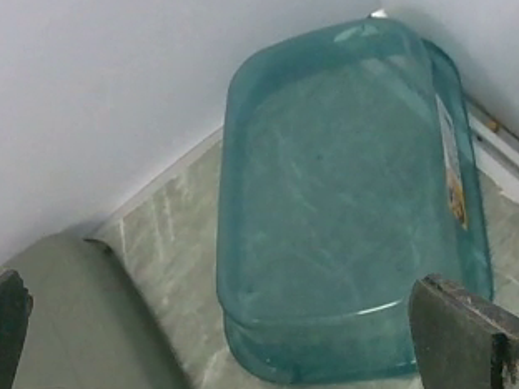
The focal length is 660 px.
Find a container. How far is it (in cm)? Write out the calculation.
Location: (350, 195)
Endpoints: (217, 219), (478, 183)
Span in the image = √((478 - 217)² + (219 - 183)²) = 263 px
True span ≈ 25.0 cm
Distance from the camera = focal length · true span / span in the image = 660 · 25.0 / 263 = 62.7 cm
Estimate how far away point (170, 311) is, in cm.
68.0
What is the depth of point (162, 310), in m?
0.685
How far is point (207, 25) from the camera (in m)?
0.666
